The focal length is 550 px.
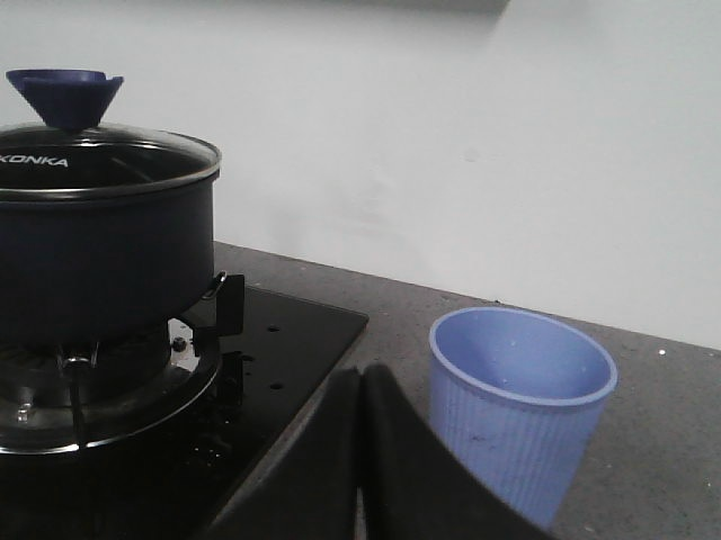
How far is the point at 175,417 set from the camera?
33.9cm

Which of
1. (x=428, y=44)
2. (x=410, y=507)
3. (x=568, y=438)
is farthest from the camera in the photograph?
(x=428, y=44)

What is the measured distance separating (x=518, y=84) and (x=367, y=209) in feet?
0.612

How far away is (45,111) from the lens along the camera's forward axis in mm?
314

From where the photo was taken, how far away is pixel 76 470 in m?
0.296

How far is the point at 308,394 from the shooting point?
0.378m

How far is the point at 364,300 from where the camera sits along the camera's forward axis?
0.524 metres

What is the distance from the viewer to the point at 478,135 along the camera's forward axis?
517 millimetres

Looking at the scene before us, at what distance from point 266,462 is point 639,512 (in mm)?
211

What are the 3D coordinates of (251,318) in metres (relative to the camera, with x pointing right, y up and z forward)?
(-0.096, -0.051, 0.468)

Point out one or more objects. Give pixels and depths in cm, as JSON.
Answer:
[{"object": "pale blue ribbed cup", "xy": [521, 406], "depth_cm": 22.3}, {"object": "speckled countertop", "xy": [665, 451], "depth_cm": 36.2}]

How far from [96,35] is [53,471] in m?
0.482

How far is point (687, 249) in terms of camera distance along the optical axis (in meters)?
0.499

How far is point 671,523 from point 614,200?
11.23 inches

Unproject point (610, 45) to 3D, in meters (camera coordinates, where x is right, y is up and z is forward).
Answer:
(0.205, 0.178, 0.465)

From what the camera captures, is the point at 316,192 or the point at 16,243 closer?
the point at 16,243

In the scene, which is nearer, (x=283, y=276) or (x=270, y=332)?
(x=270, y=332)

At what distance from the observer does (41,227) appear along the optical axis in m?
0.268
